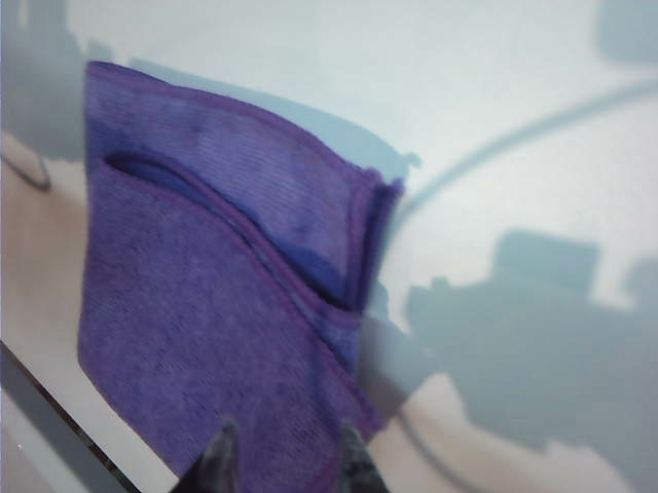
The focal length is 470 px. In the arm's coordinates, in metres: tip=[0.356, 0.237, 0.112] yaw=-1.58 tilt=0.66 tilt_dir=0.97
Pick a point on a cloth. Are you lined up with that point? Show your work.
Cloth: pixel (236, 231)
Going straight down, the gripper lands at: (426, 326)
Gap right in the picture ≈ -0.069 m
Gap up in the picture ≈ 0.026 m
Picture right, in the arm's axes = (cos(yaw), sin(yaw)) = (cos(-1.58), sin(-1.58)) = (-0.009, -1.000)
Picture up, in the arm's axes = (-sin(yaw), cos(yaw)) = (1.000, -0.009)
Move = gap right * picture right + gap up * picture up = -0.069 * (-0.009, -1.000) + 0.026 * (1.000, -0.009) = (0.027, 0.069) m
New position = tip + move = (0.356, 0.237) + (0.027, 0.069) = (0.383, 0.306) m
Distance to move = sqrt(0.027^2 + 0.069^2) = 0.074 m
Lined up (within 0.02 m)? 0.074 >= 0.02, so no
